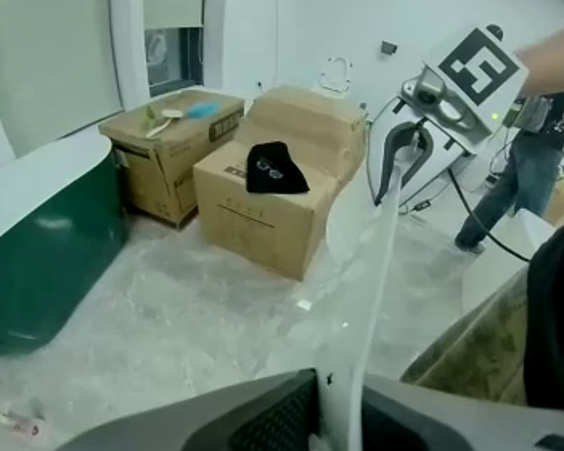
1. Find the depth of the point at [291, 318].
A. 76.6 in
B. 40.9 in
B. 40.9 in
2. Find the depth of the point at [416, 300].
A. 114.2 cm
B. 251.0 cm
A. 114.2 cm
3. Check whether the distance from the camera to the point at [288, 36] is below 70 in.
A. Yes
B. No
B. No
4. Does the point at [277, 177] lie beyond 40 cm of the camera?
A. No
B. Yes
B. Yes
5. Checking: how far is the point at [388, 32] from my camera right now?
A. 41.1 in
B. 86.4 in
B. 86.4 in
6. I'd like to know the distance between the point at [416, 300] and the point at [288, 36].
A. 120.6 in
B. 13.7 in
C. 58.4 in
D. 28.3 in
A. 120.6 in
